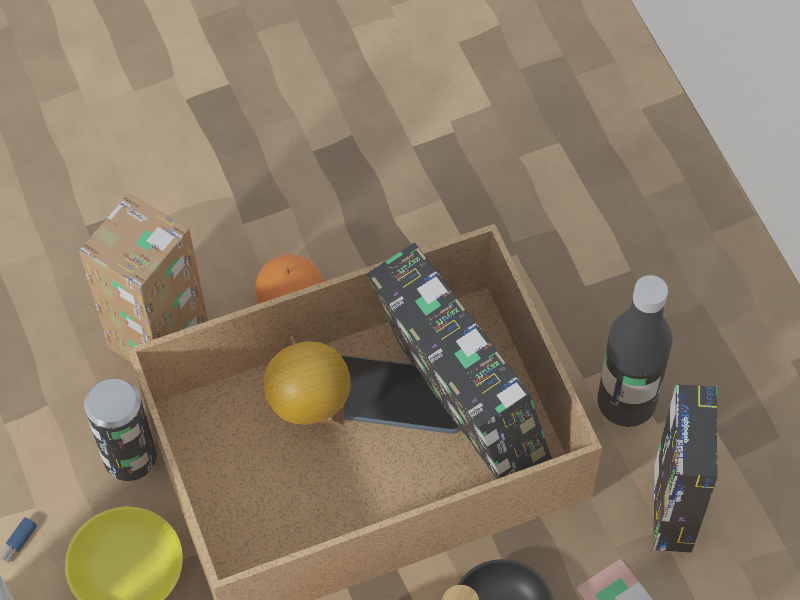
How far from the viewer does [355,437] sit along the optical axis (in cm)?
194.4

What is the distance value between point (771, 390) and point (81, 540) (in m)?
0.703

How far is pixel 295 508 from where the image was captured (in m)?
1.908

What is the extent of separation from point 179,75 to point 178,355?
400mm

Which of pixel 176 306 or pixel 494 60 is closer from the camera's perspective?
pixel 176 306

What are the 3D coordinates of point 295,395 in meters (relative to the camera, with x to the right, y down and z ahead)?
(-0.098, 0.089, 1.823)

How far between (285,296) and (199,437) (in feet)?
0.579

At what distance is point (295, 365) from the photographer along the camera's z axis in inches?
71.91

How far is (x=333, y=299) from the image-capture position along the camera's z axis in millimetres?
1920

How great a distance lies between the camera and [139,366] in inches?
72.94

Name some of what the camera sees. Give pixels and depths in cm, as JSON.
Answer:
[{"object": "bowl", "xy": [124, 556], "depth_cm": 188.4}, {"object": "can", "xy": [120, 428], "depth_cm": 181.6}]

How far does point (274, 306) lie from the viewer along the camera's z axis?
6.190 ft

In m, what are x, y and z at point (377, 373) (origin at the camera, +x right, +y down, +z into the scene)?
(-0.023, 0.074, 1.968)

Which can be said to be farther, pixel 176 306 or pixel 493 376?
pixel 176 306

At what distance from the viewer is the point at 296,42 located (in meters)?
2.178

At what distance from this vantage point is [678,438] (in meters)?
1.742

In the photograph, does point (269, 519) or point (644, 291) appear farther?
point (269, 519)

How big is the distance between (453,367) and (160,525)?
33.5 centimetres
